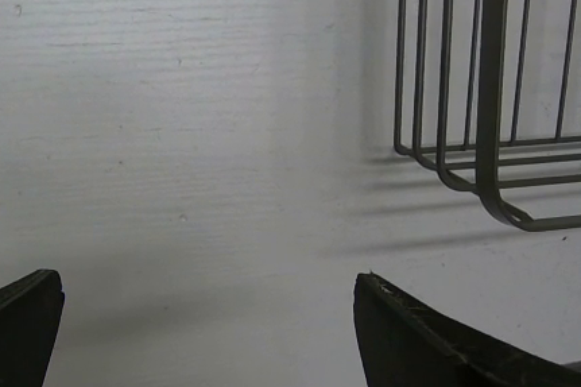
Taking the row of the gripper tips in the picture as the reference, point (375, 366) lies below it.
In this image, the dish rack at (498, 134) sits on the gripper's right.
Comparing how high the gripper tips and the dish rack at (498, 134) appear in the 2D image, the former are lower.
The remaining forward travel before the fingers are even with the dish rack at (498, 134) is 5.6 cm.
